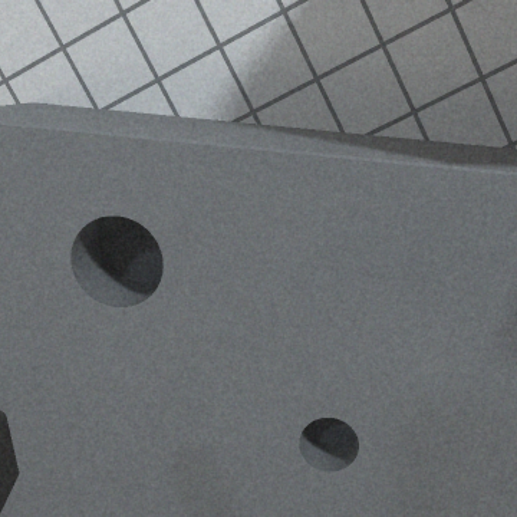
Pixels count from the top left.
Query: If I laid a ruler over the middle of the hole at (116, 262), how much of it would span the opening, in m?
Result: 0.017
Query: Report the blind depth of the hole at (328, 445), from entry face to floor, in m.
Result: 0.011
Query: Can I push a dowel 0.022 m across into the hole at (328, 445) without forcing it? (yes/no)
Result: No.
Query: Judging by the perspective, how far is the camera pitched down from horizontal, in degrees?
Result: 73
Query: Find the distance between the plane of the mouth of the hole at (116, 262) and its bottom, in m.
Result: 0.017
